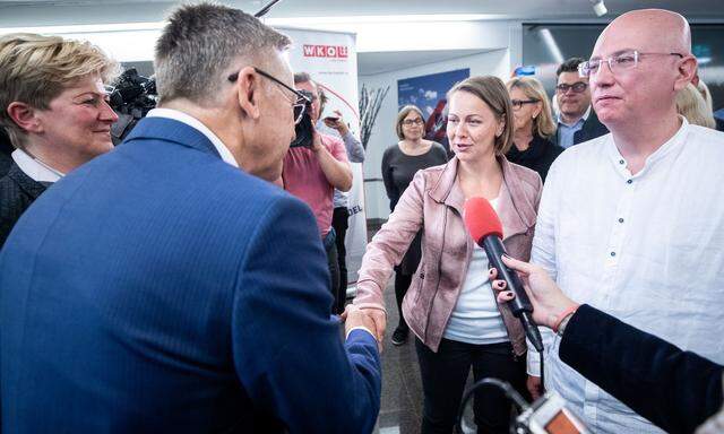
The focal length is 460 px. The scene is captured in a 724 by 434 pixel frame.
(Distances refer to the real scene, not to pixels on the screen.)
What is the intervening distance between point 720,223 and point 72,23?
631 cm

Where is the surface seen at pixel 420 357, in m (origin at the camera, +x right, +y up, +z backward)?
(0.22, -0.53, -1.74)

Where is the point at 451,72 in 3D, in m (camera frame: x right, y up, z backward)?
(1.34, 2.14, -6.85)

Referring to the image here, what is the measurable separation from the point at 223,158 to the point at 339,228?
2817 mm

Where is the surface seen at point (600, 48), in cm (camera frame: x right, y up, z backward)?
(68, 49, -133)

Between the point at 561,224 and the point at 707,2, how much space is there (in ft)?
21.7

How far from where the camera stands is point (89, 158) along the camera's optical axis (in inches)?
61.3

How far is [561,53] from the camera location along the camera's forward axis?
637 centimetres

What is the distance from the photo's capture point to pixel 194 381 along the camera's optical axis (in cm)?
68

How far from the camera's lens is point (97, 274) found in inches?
25.7

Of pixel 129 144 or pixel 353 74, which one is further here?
pixel 353 74

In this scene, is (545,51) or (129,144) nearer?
(129,144)

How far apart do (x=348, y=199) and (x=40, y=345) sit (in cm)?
354

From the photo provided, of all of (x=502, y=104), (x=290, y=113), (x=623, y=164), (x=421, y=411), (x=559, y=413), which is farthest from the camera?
(x=421, y=411)

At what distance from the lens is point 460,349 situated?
65.2 inches

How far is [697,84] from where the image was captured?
2.21 m

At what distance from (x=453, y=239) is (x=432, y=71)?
5.97 metres

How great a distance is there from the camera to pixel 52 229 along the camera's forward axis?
0.71 metres

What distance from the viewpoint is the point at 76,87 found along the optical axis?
4.77 feet

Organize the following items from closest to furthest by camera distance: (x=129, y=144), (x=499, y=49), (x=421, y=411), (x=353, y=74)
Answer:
(x=129, y=144), (x=421, y=411), (x=353, y=74), (x=499, y=49)

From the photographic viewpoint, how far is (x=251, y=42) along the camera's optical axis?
0.89 metres

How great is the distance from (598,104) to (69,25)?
6.02m

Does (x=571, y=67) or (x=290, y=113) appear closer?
(x=290, y=113)
